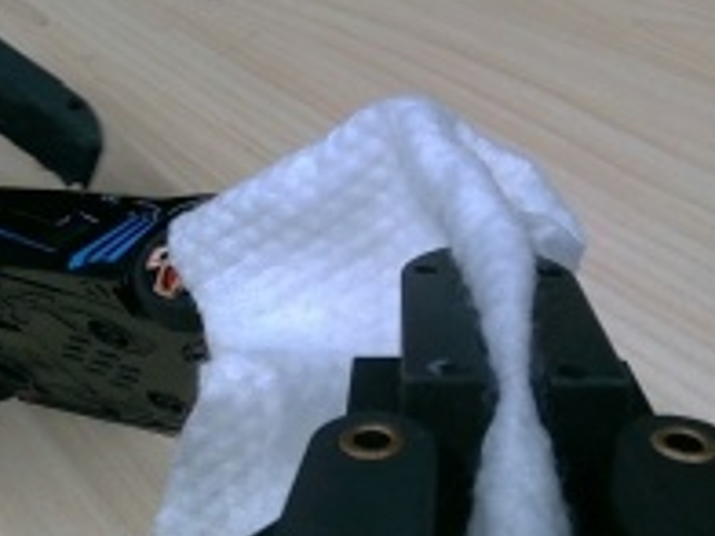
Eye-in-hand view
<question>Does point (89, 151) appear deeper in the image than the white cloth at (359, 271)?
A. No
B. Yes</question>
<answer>B. Yes</answer>
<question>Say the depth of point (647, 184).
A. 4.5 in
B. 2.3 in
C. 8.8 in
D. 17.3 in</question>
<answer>C. 8.8 in</answer>
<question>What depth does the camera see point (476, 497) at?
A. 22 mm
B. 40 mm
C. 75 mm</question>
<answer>C. 75 mm</answer>
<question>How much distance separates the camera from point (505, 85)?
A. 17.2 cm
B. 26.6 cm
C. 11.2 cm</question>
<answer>B. 26.6 cm</answer>
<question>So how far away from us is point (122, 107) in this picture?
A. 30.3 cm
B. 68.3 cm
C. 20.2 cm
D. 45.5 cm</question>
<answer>A. 30.3 cm</answer>
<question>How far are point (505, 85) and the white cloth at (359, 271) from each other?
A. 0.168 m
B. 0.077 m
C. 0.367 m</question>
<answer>A. 0.168 m</answer>
